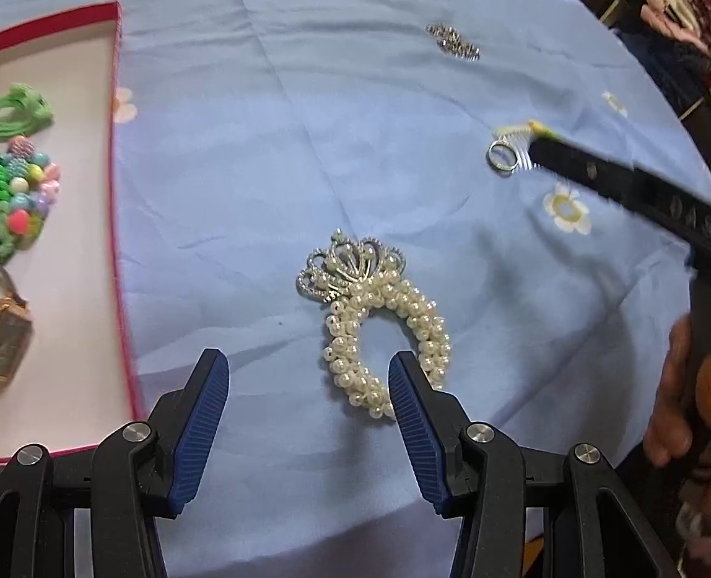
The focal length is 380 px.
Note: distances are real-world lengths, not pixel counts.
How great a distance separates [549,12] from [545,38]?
16.4 centimetres

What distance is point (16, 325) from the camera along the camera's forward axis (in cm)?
10.6

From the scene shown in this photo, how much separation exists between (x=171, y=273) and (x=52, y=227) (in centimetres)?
6.8

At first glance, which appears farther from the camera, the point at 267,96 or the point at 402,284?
the point at 267,96

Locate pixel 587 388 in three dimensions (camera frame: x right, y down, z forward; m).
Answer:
(0.143, 0.062, 0.197)

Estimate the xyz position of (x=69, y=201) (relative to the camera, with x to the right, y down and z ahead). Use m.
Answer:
(-0.138, -0.041, 0.144)

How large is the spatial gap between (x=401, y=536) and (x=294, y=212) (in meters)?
0.16

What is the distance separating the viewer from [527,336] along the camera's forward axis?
0.20 meters

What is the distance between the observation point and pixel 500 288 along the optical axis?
202 mm

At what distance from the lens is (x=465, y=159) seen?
0.24m

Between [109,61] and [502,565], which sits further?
[109,61]

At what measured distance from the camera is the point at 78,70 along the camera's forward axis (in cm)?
17.2

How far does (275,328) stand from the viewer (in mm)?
156

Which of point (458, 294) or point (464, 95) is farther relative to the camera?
point (464, 95)

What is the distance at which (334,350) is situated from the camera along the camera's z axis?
0.505ft

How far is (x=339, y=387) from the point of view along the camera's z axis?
15.4cm

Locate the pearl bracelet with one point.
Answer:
(379, 324)

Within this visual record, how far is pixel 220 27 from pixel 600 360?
35.1 cm
